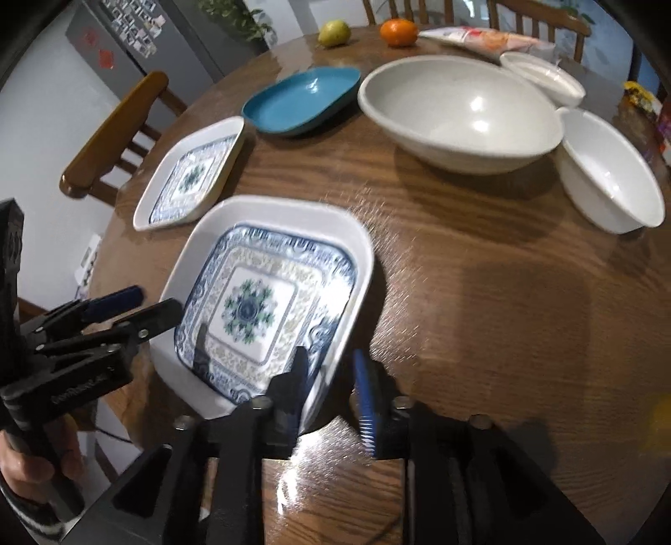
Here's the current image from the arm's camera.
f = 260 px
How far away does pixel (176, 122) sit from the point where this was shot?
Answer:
Around 39.4 cm
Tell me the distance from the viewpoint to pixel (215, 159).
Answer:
Around 25.0 cm
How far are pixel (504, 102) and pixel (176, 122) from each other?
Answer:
Around 57.5 cm
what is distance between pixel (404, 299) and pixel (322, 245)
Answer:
Around 6.3 cm
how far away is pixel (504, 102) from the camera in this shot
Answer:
Around 13.6 cm
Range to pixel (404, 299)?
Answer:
Around 14.4 cm
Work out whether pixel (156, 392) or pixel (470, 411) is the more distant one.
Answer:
Pixel (156, 392)
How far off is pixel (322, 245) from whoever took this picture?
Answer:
Around 16.7 cm
